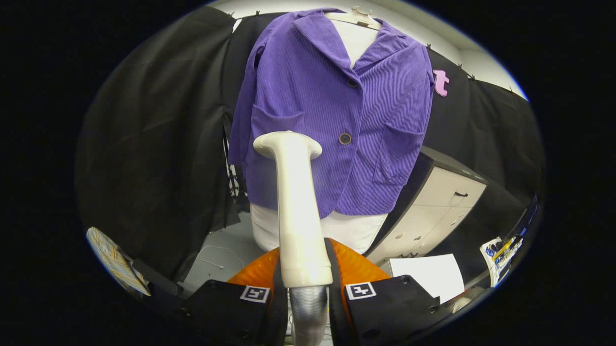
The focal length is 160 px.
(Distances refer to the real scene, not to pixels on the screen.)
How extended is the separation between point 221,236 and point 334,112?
4.674 ft

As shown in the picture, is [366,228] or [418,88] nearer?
[418,88]

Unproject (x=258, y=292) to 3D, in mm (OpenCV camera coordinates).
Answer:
(-25, 69, 57)

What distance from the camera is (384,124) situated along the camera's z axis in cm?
28.8

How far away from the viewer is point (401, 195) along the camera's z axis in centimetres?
45.9

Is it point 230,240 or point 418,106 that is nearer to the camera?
point 418,106

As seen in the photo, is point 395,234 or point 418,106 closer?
point 418,106

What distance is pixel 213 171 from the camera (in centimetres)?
104.9

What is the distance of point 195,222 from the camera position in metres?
0.957

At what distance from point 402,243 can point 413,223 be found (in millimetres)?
169

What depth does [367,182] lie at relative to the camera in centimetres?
32.5

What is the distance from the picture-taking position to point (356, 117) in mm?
272

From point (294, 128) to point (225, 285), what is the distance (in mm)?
279

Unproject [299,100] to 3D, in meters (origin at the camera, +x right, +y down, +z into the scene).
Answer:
(-0.015, -0.155, 0.277)

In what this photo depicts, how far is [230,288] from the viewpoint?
0.056 metres

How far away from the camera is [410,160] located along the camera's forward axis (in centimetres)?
31.2

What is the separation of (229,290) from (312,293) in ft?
0.155

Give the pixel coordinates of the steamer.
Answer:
[297, 213]
